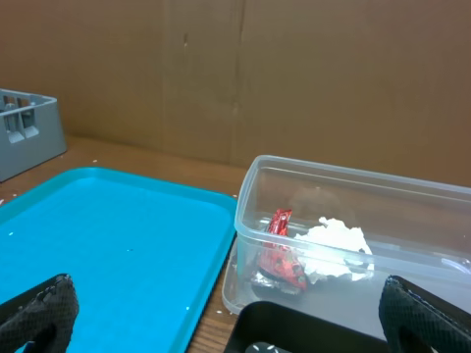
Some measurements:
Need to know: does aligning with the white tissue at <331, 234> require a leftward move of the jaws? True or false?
false
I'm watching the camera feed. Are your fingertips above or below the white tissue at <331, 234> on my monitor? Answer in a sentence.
The fingertips appear below the white tissue at <331, 234> in the image.
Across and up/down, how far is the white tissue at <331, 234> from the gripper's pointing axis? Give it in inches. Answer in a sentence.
Aligning the claw with the white tissue at <331, 234> in the gripper frame takes 4.9in to the right and 6.0in down.
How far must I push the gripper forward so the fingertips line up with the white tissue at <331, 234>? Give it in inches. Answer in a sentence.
To be level with the white tissue at <331, 234>, the gripper must still advance 9.7in.
